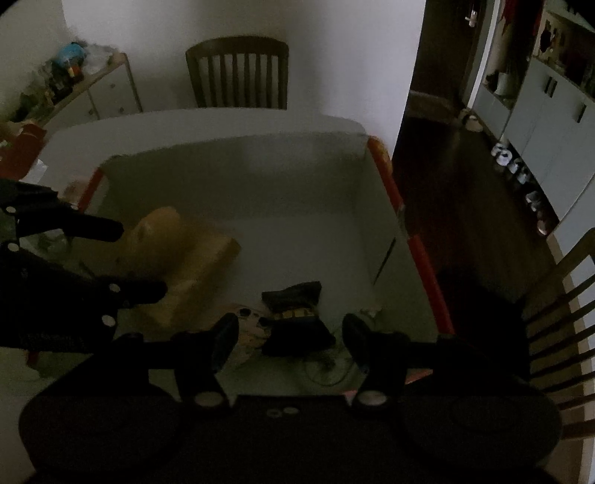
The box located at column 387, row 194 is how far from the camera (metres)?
0.206

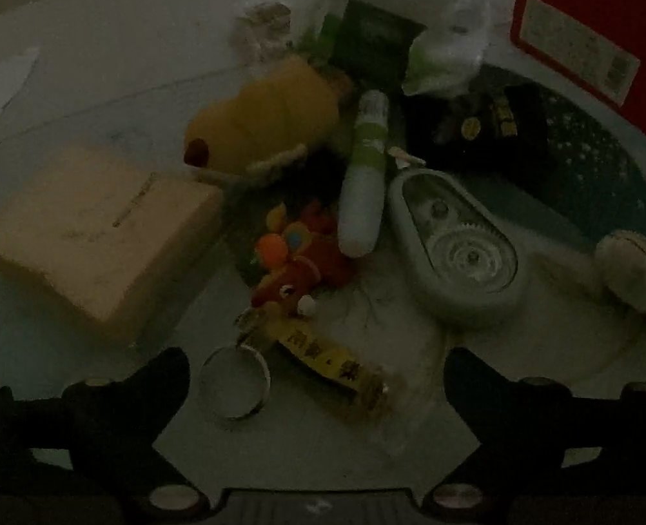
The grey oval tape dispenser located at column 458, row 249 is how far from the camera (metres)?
0.194

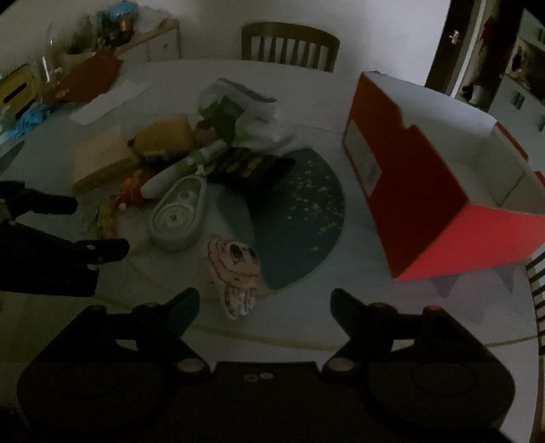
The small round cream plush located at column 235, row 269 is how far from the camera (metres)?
0.168

